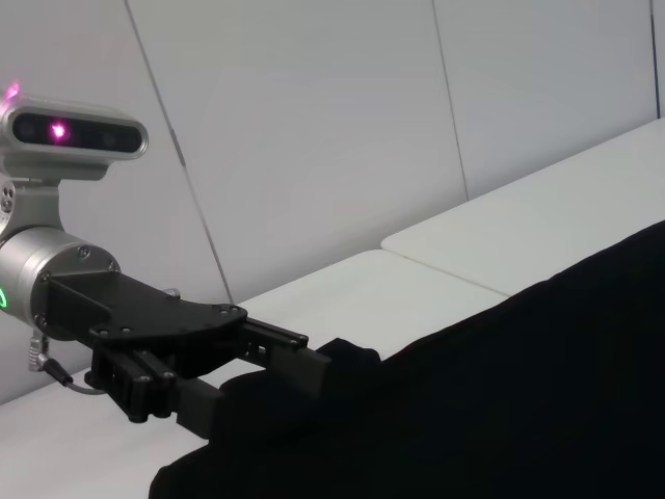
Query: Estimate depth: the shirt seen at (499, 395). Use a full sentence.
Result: Measured from the camera, the shirt seen at (499, 395) is 471 millimeters away.
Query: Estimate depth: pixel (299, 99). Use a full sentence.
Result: Measured from the camera, pixel (299, 99) is 800 millimeters away.
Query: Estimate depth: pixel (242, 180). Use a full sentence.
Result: Measured from the camera, pixel (242, 180) is 795 millimeters away.
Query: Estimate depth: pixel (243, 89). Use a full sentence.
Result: Measured from the camera, pixel (243, 89) is 768 millimeters away.
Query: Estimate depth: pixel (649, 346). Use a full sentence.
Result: Measured from the camera, pixel (649, 346) is 482 millimeters away.
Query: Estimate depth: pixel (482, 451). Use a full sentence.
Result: Measured from the camera, pixel (482, 451) is 420 millimeters away.
